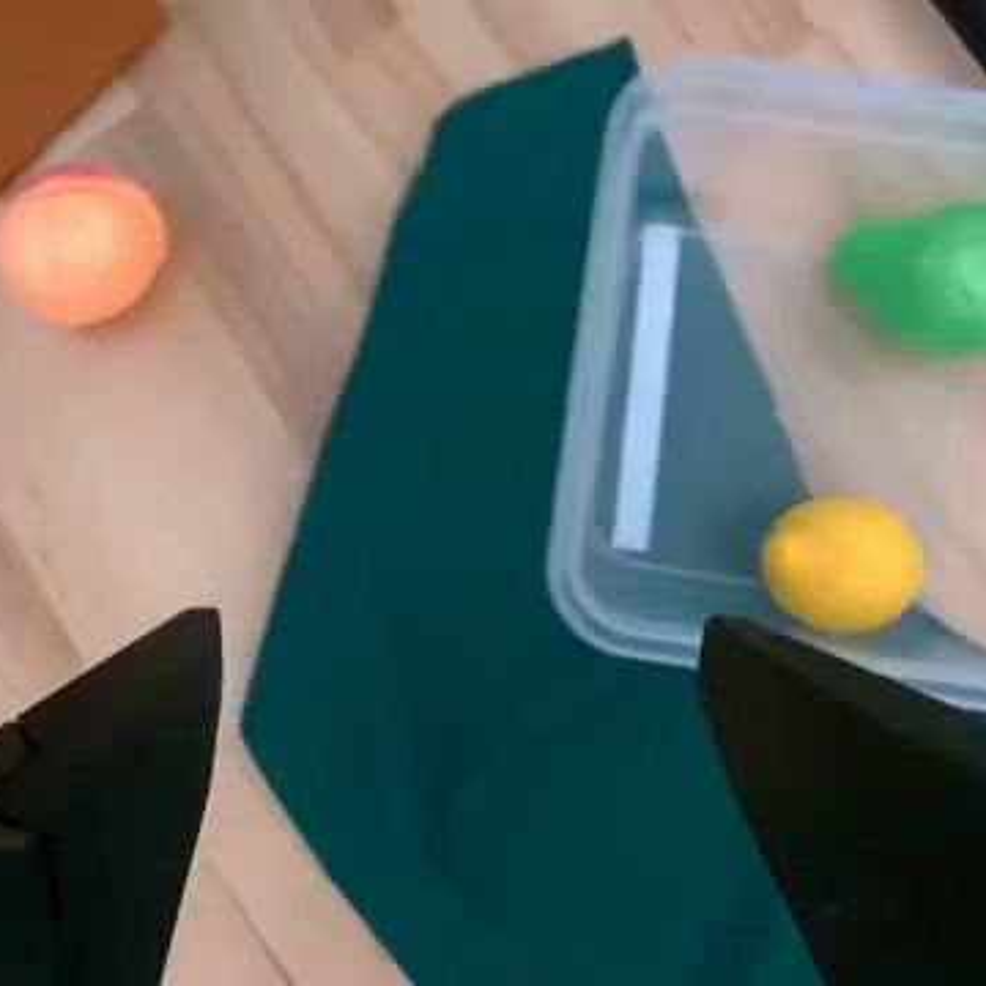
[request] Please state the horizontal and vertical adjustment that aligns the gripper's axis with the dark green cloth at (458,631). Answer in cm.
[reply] Right by 2.0 centimeters, then down by 9.5 centimeters.
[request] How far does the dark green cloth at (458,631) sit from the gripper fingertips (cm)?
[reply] 20.3 centimeters.
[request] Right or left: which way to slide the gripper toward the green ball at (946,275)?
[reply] Right.
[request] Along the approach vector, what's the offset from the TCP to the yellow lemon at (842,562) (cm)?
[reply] 14.8 centimeters.
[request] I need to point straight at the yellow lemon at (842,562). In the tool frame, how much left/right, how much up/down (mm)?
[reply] Right by 132 millimeters, then down by 56 millimeters.
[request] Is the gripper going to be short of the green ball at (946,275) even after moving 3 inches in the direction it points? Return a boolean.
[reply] True
